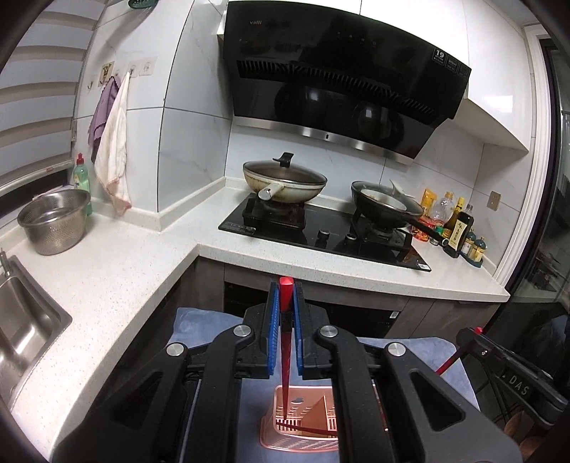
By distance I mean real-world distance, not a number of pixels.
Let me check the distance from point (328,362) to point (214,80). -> roughly 87.3 centimeters
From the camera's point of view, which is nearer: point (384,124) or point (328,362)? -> point (328,362)
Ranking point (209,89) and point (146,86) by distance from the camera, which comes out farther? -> point (209,89)
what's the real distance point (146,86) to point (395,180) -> roughly 113.1 centimeters
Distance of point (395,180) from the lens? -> roughly 100.9 centimeters
